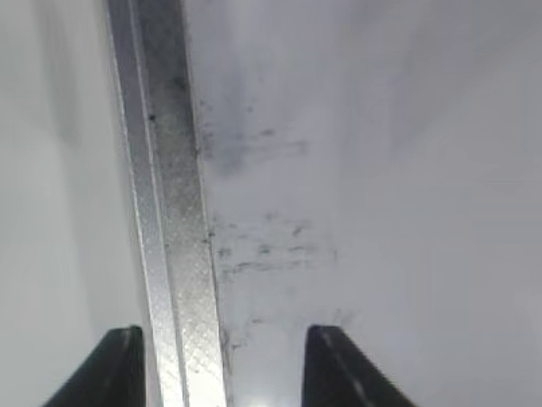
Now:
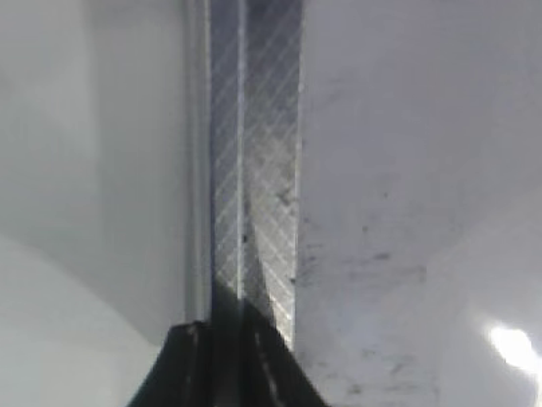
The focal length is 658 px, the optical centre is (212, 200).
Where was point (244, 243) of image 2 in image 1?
[152, 121]
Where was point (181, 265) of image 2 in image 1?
[117, 150]
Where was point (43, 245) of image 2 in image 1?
[10, 134]
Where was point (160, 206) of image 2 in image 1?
[95, 101]
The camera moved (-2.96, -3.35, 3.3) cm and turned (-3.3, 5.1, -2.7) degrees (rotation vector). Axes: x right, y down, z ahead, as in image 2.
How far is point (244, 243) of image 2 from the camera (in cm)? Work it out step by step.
Match in image 1: (152, 121)
Lens distortion: small
With the camera's turn undone = (152, 121) rotated by (3.3, -5.1, 2.7) degrees = (96, 77)
Parallax in y = 77 - 243 = -166 px
Pixels from centre = 77 - 200 = -123 px
Depth = (focal length · move down - pixels from centre · move ahead) / parallax = (658 · (-3.35) - (-123) · 3.3) / (-166) = (-2204.3 - (-405.9)) / (-166) = -1798.4 / (-166) = 10.8 cm
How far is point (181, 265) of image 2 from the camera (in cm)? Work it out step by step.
Match in image 1: (117, 150)
Lens distortion: small
With the camera's turn undone = (117, 150) rotated by (3.3, -5.1, 2.7) degrees = (59, 105)
Parallax in y = 105 - 265 = -160 px
Pixels from centre = 105 - 200 = -95 px
Depth = (focal length · move down - pixels from centre · move ahead) / parallax = (658 · (-3.35) - (-95) · 3.3) / (-160) = (-2204.3 - (-313.5)) / (-160) = -1890.8 / (-160) = 11.8 cm
